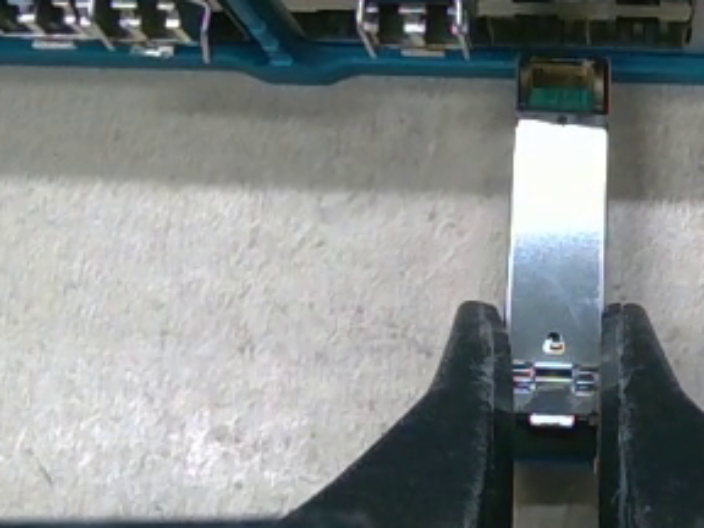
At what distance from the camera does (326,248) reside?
0.549ft

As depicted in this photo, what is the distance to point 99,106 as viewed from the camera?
18.3 cm

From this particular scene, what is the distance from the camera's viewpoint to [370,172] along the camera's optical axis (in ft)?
0.552

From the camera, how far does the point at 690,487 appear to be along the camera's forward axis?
0.268 feet

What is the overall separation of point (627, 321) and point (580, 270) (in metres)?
0.011

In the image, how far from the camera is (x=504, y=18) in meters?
0.143

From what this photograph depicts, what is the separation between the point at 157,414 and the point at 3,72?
0.211 feet

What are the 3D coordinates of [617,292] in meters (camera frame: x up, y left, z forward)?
(-0.004, -0.039, 0.154)

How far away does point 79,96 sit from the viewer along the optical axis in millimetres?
184

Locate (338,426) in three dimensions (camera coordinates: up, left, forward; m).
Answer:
(-0.024, 0.001, 0.160)

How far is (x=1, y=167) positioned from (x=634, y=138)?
10.1cm

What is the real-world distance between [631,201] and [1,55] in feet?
0.341

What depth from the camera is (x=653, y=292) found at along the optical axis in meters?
0.153

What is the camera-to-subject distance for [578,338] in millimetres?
130

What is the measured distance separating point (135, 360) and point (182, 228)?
0.070 feet

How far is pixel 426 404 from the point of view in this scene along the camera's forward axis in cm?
10.3

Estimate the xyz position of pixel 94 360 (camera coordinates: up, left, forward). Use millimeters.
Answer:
(-14, 38, 172)
